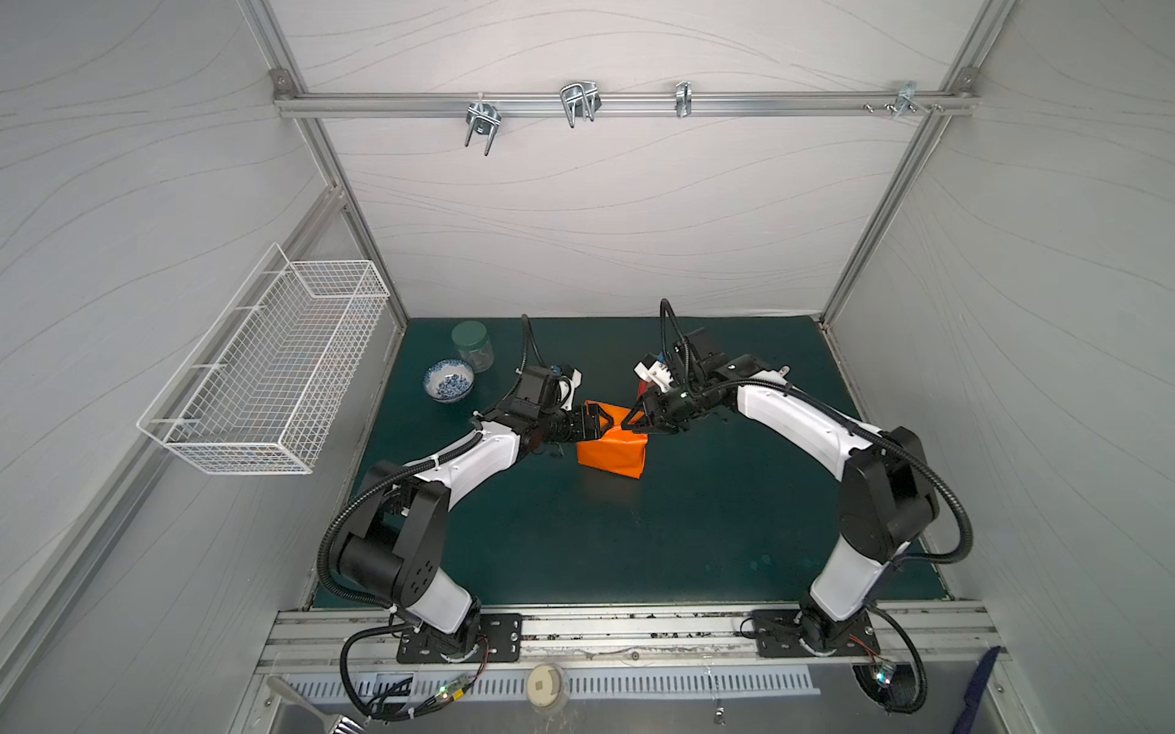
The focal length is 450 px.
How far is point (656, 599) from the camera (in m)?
0.788
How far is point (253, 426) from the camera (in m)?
0.656
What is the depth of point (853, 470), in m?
0.473
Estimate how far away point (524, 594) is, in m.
0.784
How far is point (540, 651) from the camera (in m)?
0.742
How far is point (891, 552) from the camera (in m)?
0.479
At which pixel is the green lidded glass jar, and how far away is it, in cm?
(471, 339), 105.6 cm
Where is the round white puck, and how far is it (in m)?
(544, 681), 0.620 m
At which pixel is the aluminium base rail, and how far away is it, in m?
(292, 637), 0.764 m
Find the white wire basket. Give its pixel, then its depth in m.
(249, 394), 0.682 m
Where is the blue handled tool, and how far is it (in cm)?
(972, 697), 70.3 cm
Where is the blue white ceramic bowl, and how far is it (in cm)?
(448, 380), 109.5 cm
